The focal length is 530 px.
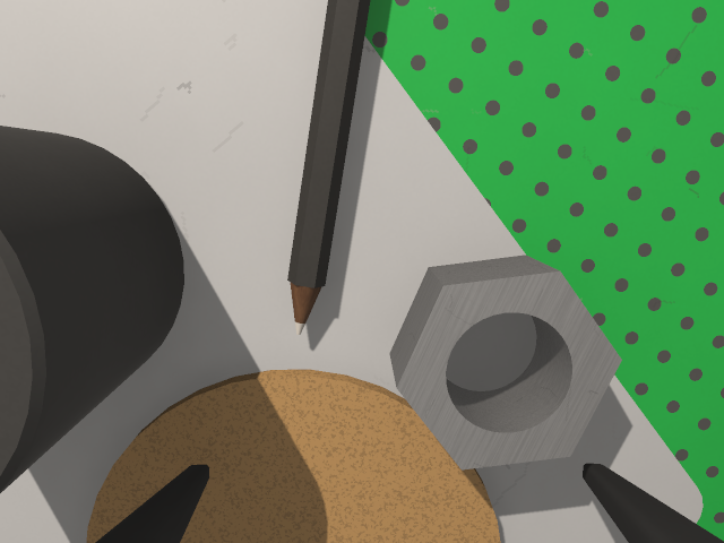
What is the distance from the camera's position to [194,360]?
0.122m

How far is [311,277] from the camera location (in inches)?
4.38

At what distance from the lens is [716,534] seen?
5.26 inches

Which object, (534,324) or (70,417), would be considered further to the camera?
(534,324)

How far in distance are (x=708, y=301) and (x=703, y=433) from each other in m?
0.033

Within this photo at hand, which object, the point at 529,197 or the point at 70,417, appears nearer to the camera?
the point at 70,417

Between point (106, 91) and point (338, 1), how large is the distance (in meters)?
0.052

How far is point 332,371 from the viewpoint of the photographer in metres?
0.124

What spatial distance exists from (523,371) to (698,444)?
4.8 centimetres

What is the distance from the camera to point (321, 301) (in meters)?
0.120

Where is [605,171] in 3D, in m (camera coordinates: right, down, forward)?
(0.054, -0.022, 0.116)

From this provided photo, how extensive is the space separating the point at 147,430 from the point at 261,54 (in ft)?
0.288

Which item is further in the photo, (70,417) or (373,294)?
(373,294)

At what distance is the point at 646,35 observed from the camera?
11.1 centimetres

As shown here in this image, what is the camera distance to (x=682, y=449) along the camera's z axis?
0.423 feet

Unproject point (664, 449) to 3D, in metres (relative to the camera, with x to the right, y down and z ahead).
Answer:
(0.074, 0.044, 0.129)

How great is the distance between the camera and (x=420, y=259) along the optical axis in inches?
4.69
